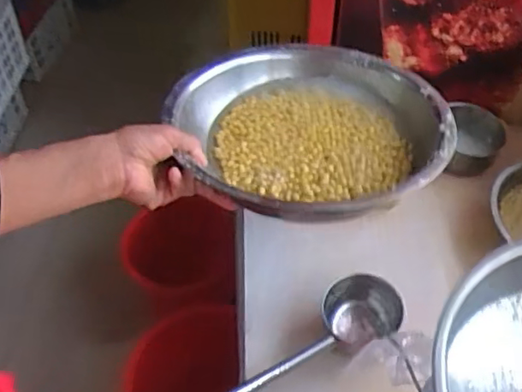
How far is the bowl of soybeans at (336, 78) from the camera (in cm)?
67.1
